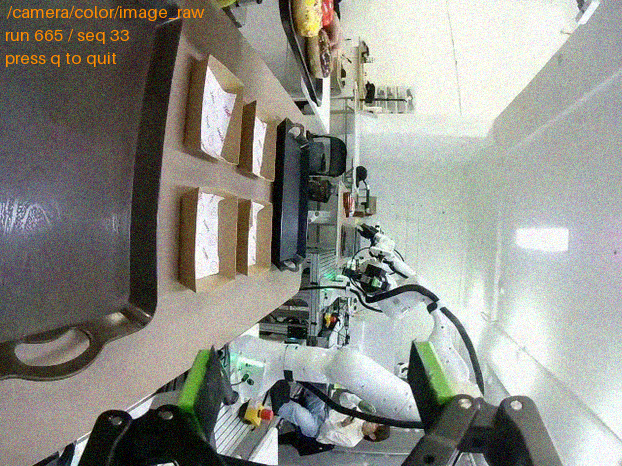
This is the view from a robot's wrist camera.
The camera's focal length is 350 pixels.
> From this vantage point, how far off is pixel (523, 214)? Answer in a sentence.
Measured from the camera, pixel (523, 214) is 3.07 m away.
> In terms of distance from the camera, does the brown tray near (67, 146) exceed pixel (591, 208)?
no
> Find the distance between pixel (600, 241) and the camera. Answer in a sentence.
The depth at pixel (600, 241) is 1.82 m.
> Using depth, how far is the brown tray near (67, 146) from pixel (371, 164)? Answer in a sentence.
The brown tray near (67, 146) and pixel (371, 164) are 4.82 m apart.
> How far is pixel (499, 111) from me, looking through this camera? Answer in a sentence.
Pixel (499, 111) lies at roughly 3.91 m from the camera.
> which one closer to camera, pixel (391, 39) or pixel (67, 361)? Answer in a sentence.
In the depth comparison of pixel (391, 39) and pixel (67, 361), the closer one is pixel (67, 361).
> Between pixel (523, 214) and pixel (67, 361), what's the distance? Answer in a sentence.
Measured in 3D, the distance from pixel (523, 214) to pixel (67, 361) is 3.69 m.
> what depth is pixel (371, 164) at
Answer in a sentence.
From the viewpoint of this photo, pixel (371, 164) is 4.85 m away.
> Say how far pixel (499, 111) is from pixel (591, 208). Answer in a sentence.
The actual distance between pixel (499, 111) and pixel (591, 208) is close to 2.45 m.
